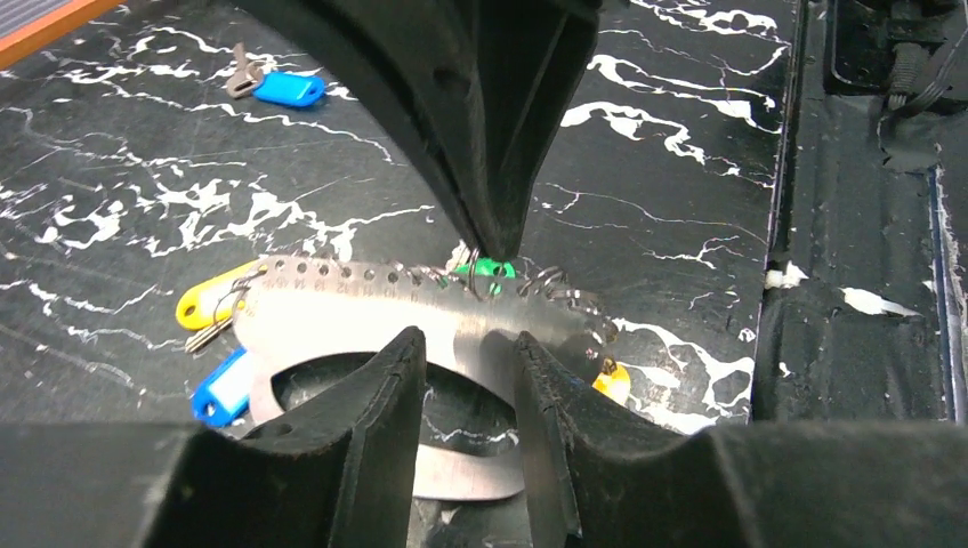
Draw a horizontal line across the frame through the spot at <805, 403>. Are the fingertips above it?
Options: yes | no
yes
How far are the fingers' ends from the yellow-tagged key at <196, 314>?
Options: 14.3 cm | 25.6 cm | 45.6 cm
14.3 cm
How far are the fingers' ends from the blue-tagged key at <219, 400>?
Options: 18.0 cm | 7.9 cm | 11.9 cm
11.9 cm
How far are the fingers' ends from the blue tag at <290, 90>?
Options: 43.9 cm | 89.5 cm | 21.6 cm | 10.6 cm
21.6 cm
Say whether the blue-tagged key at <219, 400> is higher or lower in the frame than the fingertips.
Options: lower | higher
lower
